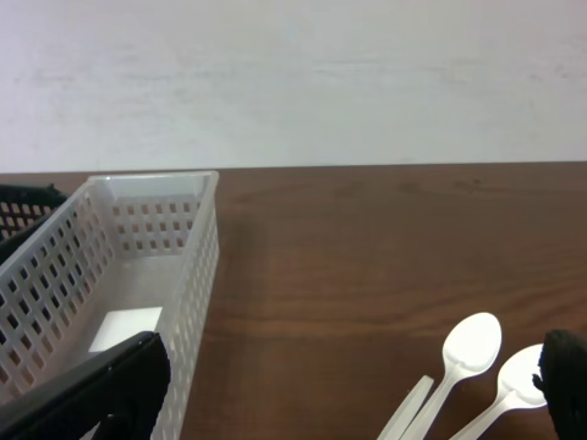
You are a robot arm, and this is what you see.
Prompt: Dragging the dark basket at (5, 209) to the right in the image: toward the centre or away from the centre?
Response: toward the centre

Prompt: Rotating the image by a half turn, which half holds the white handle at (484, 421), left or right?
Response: left

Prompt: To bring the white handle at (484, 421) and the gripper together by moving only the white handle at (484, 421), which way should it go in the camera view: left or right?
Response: left

